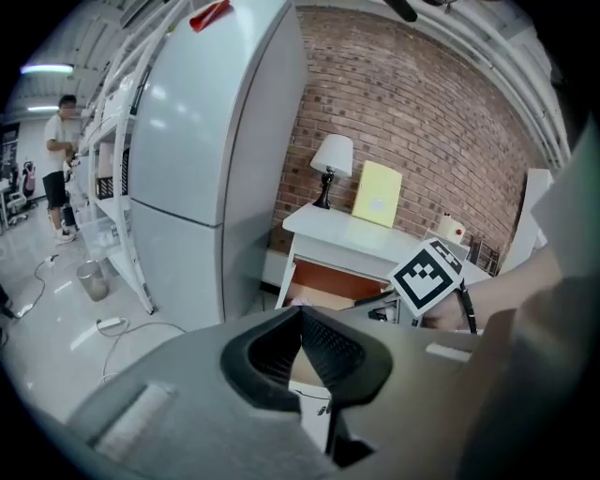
Please compute the straight-line distance between point (196, 294) and point (357, 206). [centimetres]
83.5 cm.
Tell me the distance from the viewpoint to point (282, 238). [centimetres]
97.6 cm.
closer to camera: point (357, 206) or point (294, 202)?
Point (357, 206).
Can you tell how far point (297, 161) is from the camera in centimetres?
80.7 cm.
